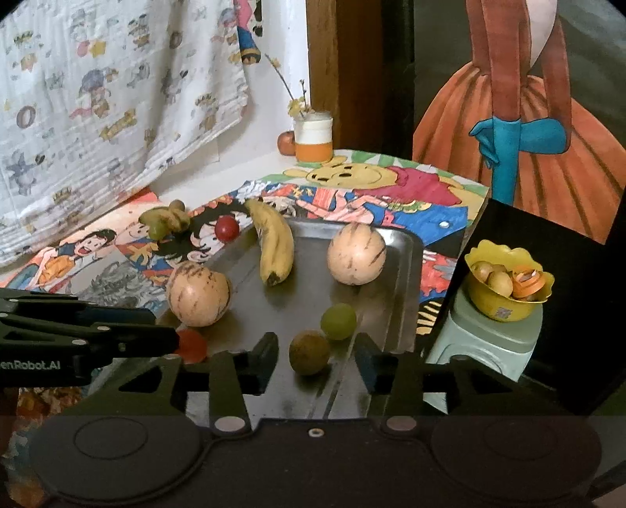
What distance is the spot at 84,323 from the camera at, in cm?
15.1 cm
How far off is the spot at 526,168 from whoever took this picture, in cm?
54.7 cm
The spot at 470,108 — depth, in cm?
57.0 cm
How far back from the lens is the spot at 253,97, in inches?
22.6 in
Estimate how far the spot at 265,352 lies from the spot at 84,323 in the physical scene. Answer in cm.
14.2 cm
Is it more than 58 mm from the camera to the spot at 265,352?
yes
